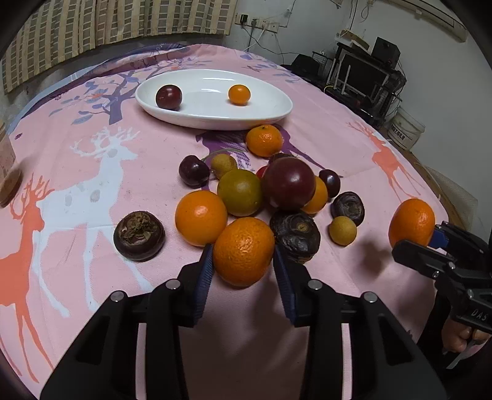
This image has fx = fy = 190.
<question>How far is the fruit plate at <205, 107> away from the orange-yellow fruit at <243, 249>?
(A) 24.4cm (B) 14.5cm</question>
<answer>A</answer>
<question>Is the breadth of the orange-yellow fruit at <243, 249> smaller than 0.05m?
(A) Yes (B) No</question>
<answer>A</answer>
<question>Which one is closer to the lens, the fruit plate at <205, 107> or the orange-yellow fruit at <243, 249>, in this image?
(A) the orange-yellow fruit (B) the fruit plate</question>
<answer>A</answer>
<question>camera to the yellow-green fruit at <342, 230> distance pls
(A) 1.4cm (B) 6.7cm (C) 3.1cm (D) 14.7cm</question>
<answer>D</answer>
